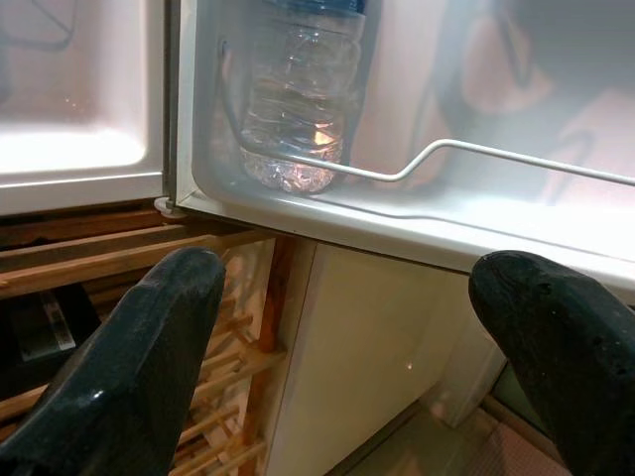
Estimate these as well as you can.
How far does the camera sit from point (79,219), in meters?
0.286
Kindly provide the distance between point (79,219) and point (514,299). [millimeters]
293
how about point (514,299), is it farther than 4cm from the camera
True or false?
True
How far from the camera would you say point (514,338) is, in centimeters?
8.4
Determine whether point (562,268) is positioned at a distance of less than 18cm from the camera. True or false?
True
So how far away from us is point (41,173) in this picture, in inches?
10.2
